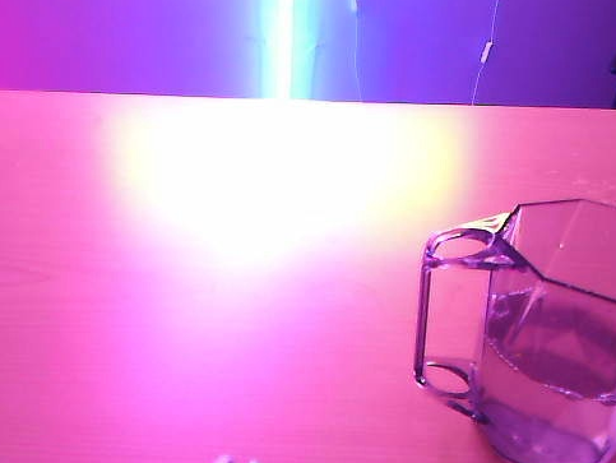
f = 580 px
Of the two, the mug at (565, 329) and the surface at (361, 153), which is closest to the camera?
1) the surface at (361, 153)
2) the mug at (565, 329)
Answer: 2)
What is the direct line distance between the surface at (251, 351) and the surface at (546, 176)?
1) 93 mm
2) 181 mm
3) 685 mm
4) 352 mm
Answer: 4)
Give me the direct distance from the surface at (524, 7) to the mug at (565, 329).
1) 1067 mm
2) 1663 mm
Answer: 2)
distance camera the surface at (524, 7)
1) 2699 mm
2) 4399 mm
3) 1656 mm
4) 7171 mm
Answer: 3)
